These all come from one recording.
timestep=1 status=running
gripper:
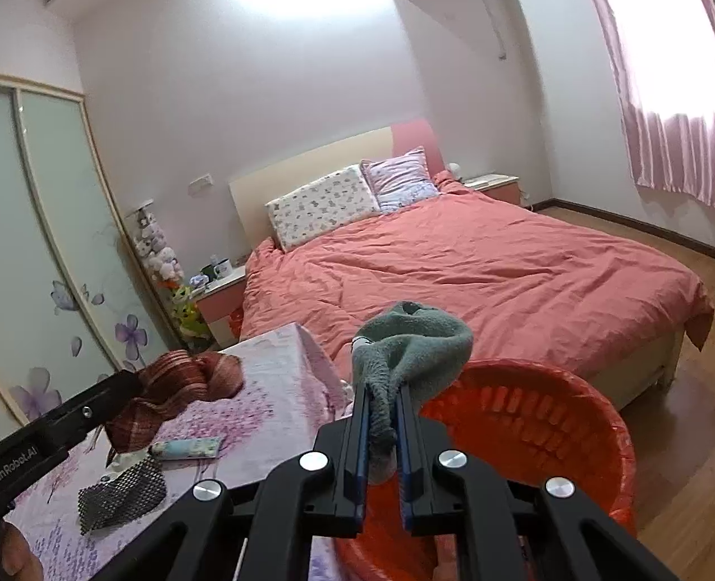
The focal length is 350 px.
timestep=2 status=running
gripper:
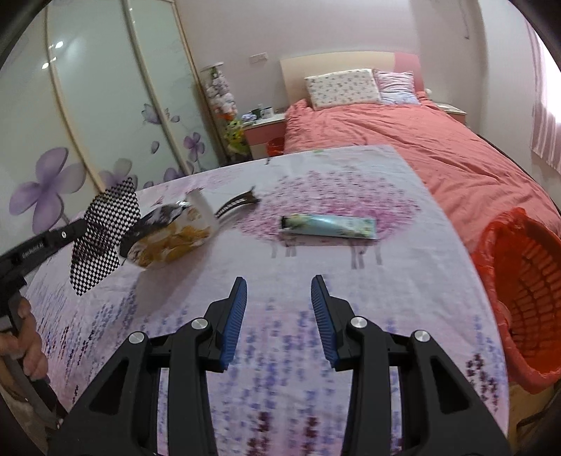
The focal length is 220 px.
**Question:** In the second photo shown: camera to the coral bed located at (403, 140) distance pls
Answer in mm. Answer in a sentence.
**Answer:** From the look of it, the coral bed located at (403, 140) is 976 millimetres from the camera.

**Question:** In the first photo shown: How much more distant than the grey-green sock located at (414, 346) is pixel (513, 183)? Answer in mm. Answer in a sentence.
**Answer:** The additional distance from the camera to pixel (513, 183), beyond the grey-green sock located at (414, 346), is 2054 millimetres.

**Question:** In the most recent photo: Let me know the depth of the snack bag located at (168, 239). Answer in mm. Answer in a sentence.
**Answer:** Measured from the camera, the snack bag located at (168, 239) is 229 millimetres away.

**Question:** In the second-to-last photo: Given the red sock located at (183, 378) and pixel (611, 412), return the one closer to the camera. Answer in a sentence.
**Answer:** Of the red sock located at (183, 378) and pixel (611, 412), nearest the camera position is the red sock located at (183, 378).

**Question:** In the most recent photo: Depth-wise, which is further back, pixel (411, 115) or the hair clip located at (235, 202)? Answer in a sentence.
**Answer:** For pixel (411, 115) versus the hair clip located at (235, 202), the deeper object is pixel (411, 115).

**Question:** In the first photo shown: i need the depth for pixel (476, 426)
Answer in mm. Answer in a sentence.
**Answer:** Relative to the camera, pixel (476, 426) sits at a depth of 365 millimetres.

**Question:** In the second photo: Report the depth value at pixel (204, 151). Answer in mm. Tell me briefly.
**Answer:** Pixel (204, 151) has a depth from the camera of 1902 millimetres.

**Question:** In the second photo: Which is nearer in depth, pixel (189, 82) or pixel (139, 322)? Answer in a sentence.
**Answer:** Between pixel (189, 82) and pixel (139, 322), the one closer to the camera is pixel (139, 322).

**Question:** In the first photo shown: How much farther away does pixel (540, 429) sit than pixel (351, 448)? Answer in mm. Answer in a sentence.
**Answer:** Pixel (540, 429) sits deeper in the scene than pixel (351, 448), by 252 millimetres.

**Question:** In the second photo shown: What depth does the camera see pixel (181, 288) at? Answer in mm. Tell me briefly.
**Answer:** The depth of pixel (181, 288) is 236 millimetres.

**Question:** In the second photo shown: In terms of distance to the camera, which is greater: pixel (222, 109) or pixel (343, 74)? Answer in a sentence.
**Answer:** Seen from the camera, of pixel (222, 109) and pixel (343, 74) the further one is pixel (222, 109).

